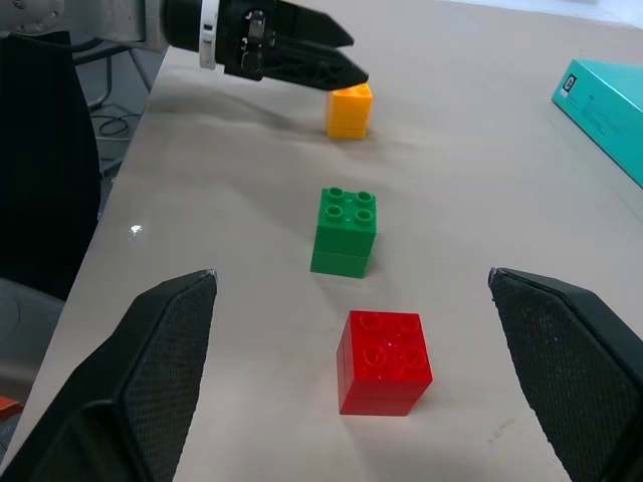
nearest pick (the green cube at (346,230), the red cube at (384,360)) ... the red cube
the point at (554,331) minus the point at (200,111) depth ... -0.245 m
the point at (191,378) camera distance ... 0.081 m
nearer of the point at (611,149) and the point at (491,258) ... the point at (491,258)
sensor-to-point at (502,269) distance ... 0.096 m
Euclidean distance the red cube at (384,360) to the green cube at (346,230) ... 0.075 m
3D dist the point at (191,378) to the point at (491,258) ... 0.212 m
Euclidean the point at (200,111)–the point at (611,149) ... 0.363 m
